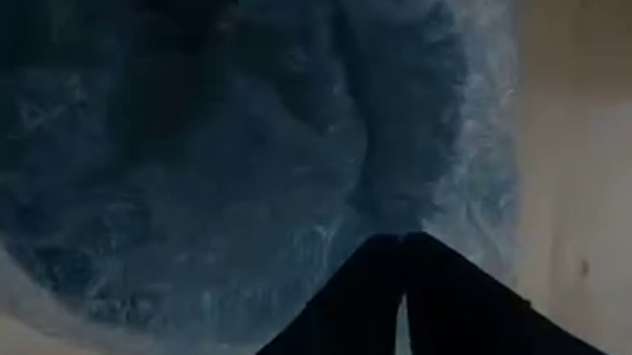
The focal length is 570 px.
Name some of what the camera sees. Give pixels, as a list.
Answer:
- wrap (436,197)
- wrap-covered mug (183,119)

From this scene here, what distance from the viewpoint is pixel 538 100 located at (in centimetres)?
20.7

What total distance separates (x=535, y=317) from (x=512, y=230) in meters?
0.16

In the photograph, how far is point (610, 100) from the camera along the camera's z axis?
21.2 centimetres

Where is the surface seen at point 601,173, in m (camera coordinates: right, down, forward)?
(0.114, -0.002, 0.219)

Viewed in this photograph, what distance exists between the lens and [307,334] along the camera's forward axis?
0.07m

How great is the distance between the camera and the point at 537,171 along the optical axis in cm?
21.4

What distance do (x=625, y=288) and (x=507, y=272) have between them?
0.06 m

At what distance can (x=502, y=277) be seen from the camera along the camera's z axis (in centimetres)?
22.0

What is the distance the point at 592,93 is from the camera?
8.29 inches

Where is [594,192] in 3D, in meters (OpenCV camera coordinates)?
(0.111, 0.006, 0.220)

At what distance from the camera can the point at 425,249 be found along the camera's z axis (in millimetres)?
93

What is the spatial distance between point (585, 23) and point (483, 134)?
5.7 cm

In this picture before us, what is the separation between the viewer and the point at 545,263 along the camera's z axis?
22.4 centimetres
